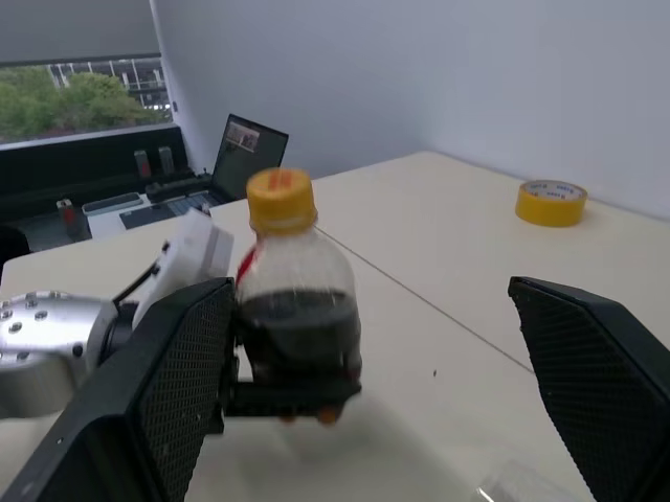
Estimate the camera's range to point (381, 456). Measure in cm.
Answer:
Looks like 27.2 cm.
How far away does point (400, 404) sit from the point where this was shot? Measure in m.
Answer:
Its depth is about 0.310 m.
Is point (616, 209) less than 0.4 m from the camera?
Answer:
No
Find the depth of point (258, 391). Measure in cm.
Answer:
It's roughly 20.1 cm from the lens.
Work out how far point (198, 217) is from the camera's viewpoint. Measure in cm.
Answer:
Approximately 21.2 cm.
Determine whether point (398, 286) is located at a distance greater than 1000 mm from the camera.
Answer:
No
